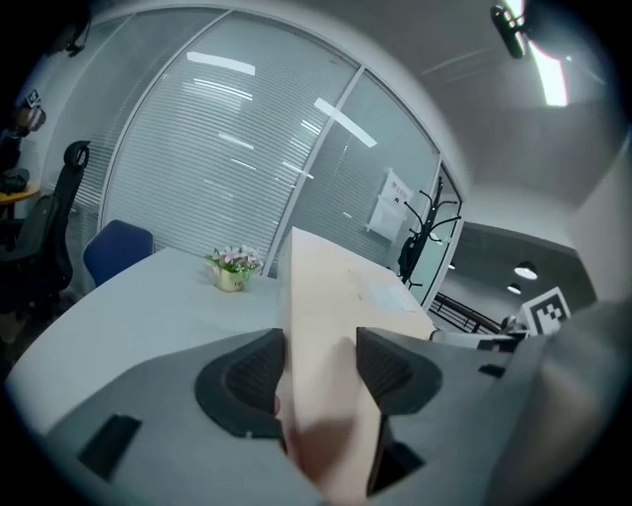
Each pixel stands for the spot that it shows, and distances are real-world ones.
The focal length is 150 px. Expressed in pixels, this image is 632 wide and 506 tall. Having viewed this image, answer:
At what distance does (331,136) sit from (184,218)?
0.90 m

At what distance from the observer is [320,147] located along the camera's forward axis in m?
0.72

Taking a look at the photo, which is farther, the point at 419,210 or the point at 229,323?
the point at 419,210

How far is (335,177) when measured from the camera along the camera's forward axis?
2.636ft

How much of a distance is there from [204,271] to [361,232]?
912mm

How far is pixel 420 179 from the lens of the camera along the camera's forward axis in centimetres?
104.6

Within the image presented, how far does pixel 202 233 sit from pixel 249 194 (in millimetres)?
306

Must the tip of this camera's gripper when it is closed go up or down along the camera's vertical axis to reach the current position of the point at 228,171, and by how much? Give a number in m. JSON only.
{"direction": "up", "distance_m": 0.444}

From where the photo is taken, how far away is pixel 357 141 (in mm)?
786

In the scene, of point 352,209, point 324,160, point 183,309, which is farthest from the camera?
point 352,209

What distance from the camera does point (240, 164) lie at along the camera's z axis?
610 mm

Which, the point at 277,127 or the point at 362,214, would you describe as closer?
the point at 277,127

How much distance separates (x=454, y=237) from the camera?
1.51 metres

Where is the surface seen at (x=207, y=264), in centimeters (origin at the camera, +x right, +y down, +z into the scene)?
(-38.9, 4.1, 45.7)

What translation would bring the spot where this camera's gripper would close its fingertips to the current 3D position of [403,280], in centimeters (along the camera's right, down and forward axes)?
(53.4, 12.0, 74.7)

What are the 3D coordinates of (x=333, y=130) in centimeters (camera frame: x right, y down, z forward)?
(9.1, -70.8, 71.8)

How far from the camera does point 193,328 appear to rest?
28.3cm

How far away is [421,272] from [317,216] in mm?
1359

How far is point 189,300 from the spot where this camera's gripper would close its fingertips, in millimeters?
479

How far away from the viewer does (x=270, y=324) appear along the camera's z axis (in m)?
0.44

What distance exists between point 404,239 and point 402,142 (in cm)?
77.6

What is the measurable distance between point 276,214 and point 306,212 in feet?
0.54

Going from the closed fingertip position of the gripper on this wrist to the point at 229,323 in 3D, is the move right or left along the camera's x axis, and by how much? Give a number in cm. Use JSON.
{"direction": "left", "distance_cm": 25.9}

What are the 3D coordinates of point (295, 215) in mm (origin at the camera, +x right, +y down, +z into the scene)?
(-119, -200, 787)

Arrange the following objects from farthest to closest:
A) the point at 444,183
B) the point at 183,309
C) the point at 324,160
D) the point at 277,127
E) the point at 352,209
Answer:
the point at 444,183 > the point at 352,209 > the point at 324,160 > the point at 277,127 > the point at 183,309

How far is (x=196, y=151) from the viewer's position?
0.51 meters

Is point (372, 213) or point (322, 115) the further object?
point (372, 213)
